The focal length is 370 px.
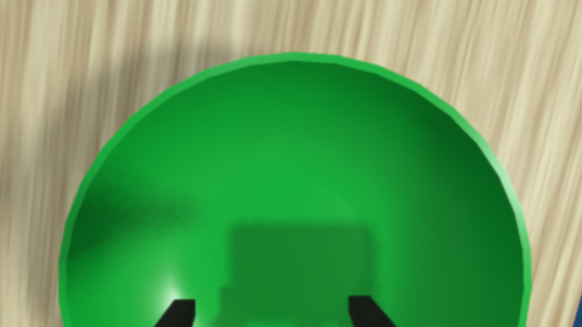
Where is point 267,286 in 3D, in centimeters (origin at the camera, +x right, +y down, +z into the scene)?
(-1.2, 6.0, 18.4)

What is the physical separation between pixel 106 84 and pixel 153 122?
0.174ft

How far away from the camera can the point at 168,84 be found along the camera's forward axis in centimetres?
17.0

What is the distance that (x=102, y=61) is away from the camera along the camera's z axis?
0.17m

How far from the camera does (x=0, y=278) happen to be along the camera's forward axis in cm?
17.8

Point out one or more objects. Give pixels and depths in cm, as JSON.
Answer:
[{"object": "bowl", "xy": [295, 224], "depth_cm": 18.0}]

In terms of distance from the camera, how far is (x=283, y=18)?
0.17m

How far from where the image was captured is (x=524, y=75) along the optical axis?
18.2 centimetres

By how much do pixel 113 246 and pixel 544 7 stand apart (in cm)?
21.9

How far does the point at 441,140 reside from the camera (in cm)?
14.9

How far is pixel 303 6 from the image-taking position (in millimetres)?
169

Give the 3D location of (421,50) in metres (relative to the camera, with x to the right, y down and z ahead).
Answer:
(0.060, -0.052, 0.176)

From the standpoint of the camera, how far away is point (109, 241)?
0.15 m
